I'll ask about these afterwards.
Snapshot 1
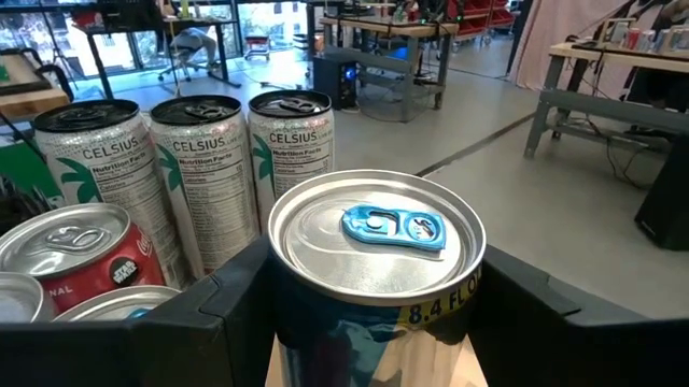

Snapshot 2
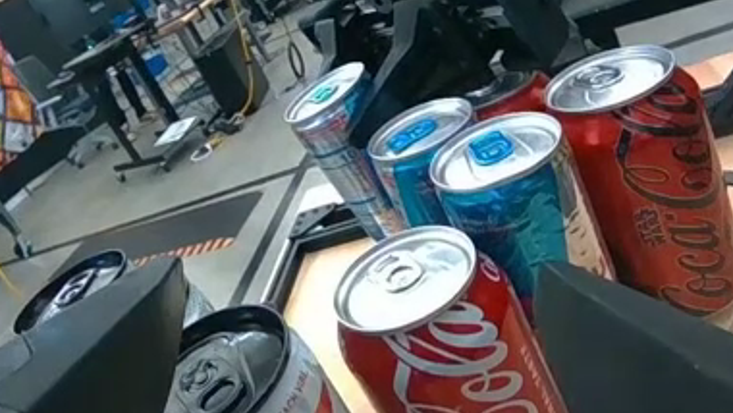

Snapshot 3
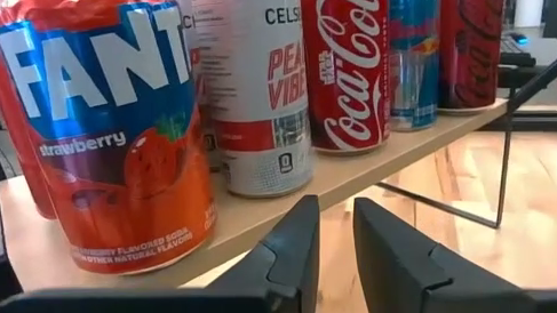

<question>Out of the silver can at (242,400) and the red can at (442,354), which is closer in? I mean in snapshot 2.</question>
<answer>silver can</answer>
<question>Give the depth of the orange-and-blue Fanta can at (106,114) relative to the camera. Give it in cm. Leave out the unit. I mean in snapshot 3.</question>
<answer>13.4</answer>
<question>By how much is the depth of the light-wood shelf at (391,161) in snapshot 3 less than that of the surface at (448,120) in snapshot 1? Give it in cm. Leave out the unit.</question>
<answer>306.3</answer>
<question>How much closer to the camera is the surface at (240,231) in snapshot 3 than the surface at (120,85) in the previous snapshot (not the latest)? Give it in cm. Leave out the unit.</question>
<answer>434.6</answer>
